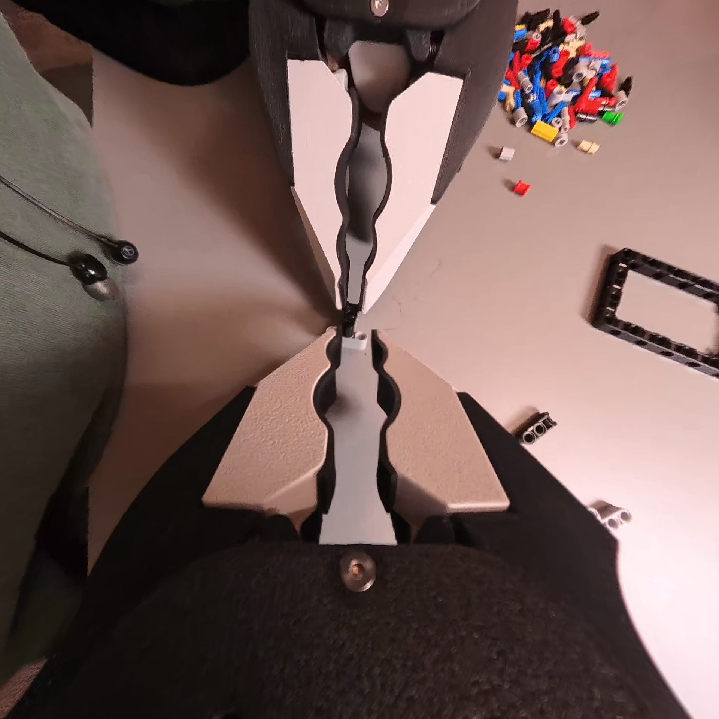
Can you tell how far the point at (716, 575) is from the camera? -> 6.3 in
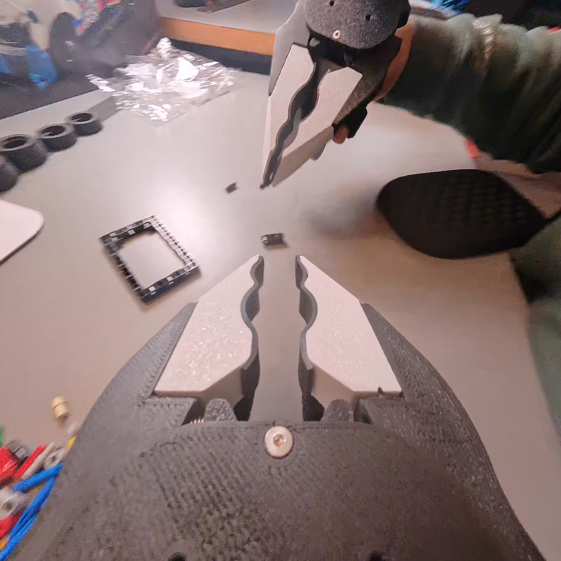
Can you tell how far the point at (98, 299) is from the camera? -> 7.7 in
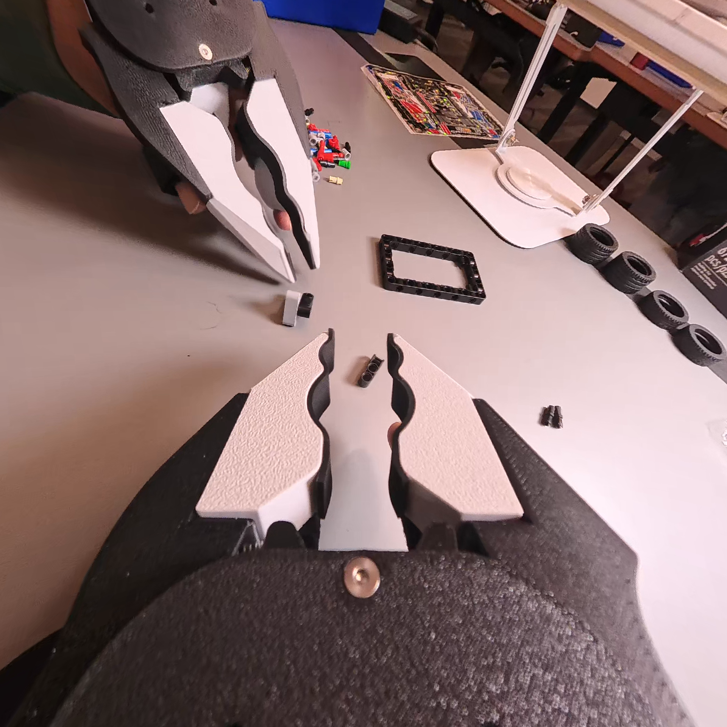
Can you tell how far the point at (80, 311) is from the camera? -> 6.6 in
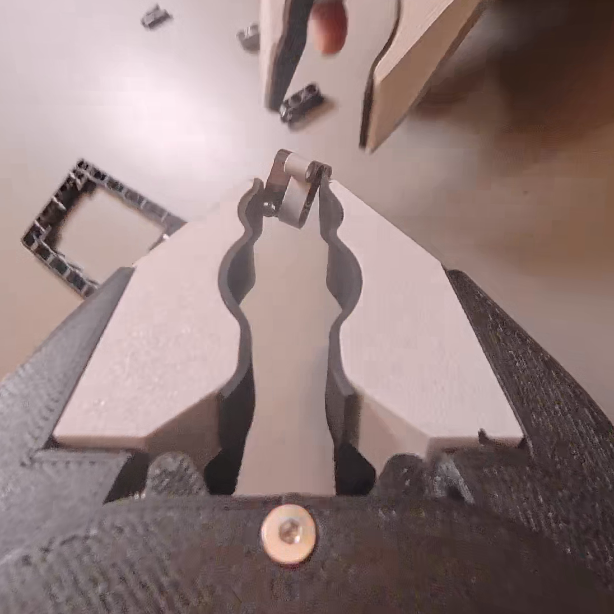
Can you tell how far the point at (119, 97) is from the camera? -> 9.7 in
